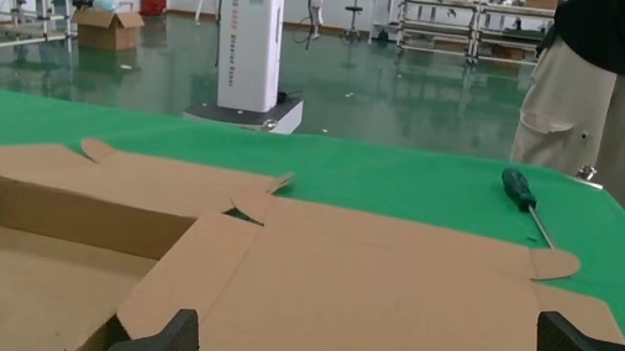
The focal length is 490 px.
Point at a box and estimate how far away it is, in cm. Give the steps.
Position in the image: (110, 31)
Opposite edges: (80, 28), (139, 32)
Apparent size = √((139 − 80)² + (32 − 28)²) = 59 px
Real size ≈ 62.3 cm
Depth = focal length × real size / apparent size = 490 × 62.3 / 59 = 517.4 cm
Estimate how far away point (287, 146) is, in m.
0.770
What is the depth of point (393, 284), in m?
0.374
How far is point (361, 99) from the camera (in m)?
4.087
